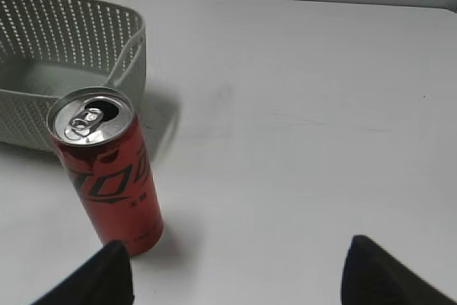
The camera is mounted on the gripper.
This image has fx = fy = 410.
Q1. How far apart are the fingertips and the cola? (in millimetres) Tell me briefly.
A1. The straight-line distance between the gripper tips and the cola is 169mm.

